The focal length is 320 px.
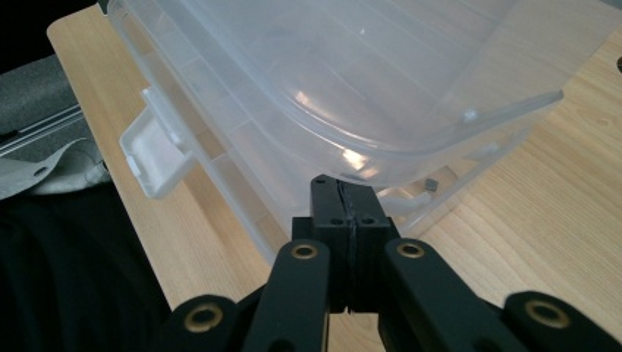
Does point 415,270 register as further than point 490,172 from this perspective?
No

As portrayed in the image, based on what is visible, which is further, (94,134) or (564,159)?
(94,134)

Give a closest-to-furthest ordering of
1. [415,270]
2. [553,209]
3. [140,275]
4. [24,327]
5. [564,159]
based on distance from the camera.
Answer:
[415,270] → [24,327] → [553,209] → [564,159] → [140,275]

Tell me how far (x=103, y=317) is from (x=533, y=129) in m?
0.428

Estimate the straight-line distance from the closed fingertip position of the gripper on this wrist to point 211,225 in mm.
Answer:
196

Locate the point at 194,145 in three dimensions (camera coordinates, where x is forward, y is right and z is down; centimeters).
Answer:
(19.7, -7.2, -1.9)

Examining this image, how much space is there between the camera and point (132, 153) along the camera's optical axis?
9.51 inches

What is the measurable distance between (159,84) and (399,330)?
23.2 cm

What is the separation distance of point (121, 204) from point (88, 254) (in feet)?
0.221

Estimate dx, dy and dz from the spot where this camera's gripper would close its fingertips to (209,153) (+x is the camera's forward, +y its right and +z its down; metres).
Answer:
(0.079, -0.070, -0.020)

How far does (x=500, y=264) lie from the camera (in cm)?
24.7

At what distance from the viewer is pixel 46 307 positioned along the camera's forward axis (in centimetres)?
24.7

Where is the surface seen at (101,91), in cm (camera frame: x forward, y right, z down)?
(37.9, -24.9, -10.1)

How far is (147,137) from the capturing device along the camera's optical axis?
242 millimetres

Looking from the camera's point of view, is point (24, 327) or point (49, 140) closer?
point (24, 327)

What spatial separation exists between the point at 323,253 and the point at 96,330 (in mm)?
282

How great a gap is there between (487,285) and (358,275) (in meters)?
0.211

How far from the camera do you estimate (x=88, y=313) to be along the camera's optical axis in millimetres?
263

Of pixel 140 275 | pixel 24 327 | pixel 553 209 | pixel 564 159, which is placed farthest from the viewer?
pixel 140 275

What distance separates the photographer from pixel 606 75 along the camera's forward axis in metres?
0.337

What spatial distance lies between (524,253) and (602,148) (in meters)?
0.139

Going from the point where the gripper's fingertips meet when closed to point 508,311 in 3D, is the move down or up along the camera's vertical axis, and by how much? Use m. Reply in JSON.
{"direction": "down", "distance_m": 0.017}

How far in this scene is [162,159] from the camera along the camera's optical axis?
234 millimetres

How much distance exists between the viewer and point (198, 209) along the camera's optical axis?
11.38 inches

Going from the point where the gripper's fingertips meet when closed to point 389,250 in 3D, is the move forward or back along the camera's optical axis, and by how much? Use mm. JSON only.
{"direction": "back", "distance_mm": 42}

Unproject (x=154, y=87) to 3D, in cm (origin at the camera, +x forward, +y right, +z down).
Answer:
(22.8, -11.2, -6.4)

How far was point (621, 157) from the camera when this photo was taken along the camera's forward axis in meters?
0.288
